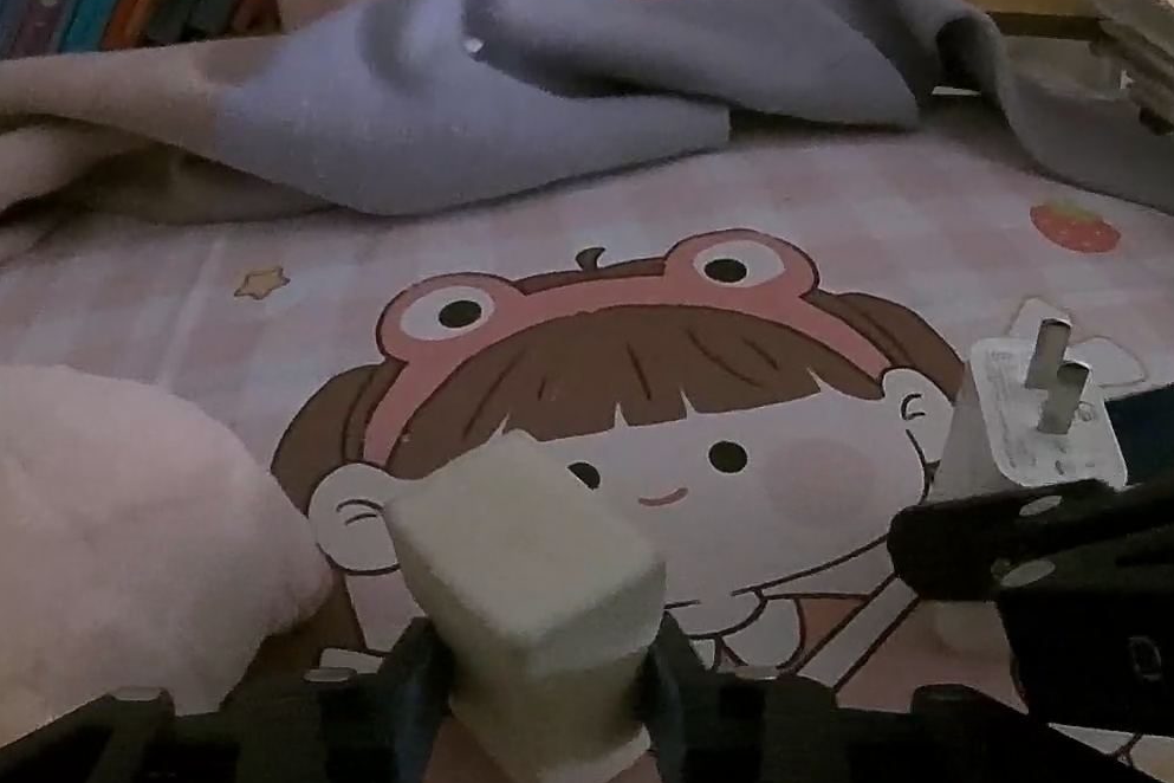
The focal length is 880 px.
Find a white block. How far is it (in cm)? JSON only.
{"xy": [543, 590], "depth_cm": 12.1}
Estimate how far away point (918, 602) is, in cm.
18.1
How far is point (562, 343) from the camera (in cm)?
26.3
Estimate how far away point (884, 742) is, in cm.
8.6
